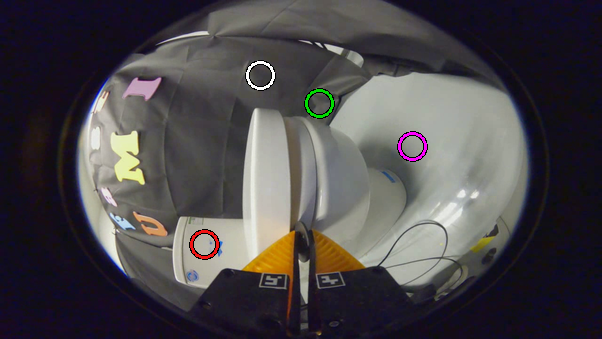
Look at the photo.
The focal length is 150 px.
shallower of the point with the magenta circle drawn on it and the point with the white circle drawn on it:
point with the magenta circle drawn on it
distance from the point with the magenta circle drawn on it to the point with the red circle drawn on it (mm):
780
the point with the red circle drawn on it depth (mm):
385
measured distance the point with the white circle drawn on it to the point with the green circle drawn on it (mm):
389
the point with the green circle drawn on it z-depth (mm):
780
